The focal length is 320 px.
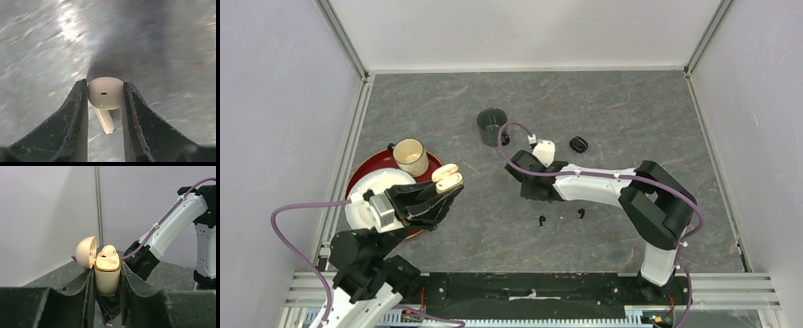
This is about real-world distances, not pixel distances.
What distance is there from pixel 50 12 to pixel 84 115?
2.63 inches

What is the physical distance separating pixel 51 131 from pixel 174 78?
0.080 m

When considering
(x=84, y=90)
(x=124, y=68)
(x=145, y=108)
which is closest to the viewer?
(x=145, y=108)

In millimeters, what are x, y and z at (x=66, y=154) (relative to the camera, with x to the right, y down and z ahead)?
(-9, 16, 73)

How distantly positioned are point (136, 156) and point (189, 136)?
99mm

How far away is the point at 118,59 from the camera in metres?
0.155

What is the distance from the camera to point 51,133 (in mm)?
90

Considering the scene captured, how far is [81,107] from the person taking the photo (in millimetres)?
114

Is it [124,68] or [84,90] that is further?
[124,68]

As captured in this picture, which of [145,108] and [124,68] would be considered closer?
[145,108]

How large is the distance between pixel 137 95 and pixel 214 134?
6.0 cm

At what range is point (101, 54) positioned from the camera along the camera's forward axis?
6.10 inches

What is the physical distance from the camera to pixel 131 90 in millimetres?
132

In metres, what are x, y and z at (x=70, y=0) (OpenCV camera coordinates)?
(-0.018, -0.038, 0.147)

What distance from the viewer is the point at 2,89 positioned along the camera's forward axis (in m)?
0.170

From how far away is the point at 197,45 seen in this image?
0.146 meters

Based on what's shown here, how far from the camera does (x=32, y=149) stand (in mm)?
78

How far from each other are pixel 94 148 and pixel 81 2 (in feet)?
0.257

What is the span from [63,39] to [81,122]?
6.7cm

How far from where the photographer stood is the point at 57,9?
150 mm

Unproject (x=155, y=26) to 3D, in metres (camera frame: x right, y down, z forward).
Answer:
(0.022, -0.025, 0.146)

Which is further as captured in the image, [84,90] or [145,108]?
[84,90]

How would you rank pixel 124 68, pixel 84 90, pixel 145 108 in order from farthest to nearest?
pixel 124 68 → pixel 84 90 → pixel 145 108
